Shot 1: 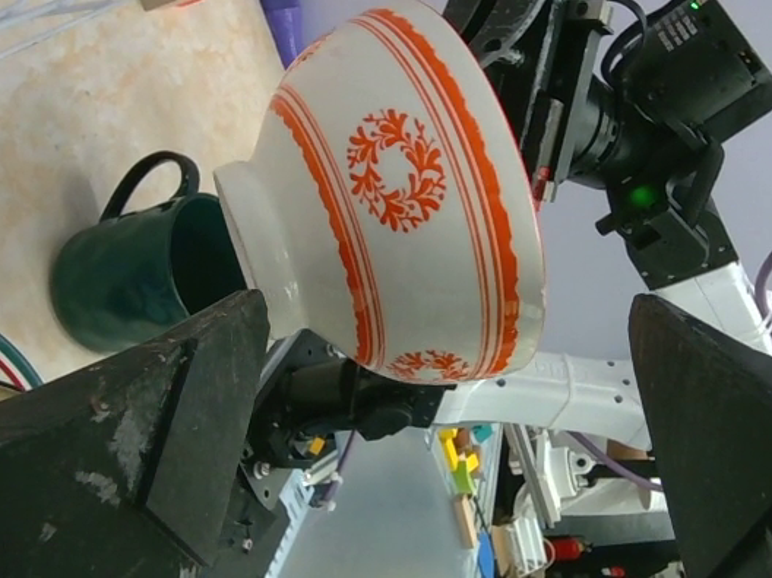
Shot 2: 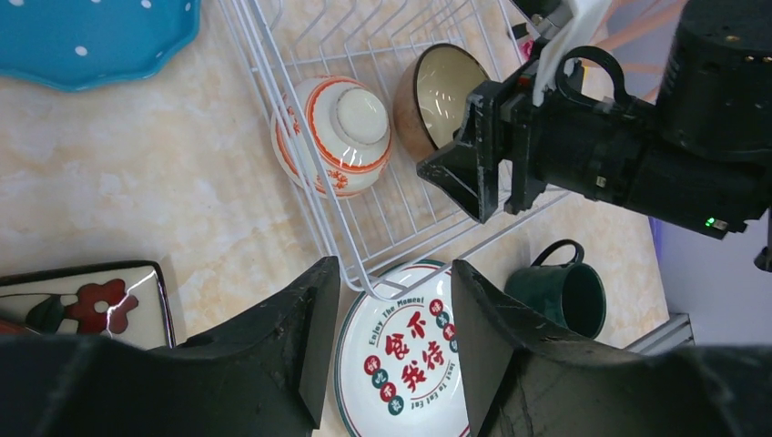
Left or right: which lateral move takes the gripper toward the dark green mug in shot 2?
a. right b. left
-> a
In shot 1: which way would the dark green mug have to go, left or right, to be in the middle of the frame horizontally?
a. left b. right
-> b
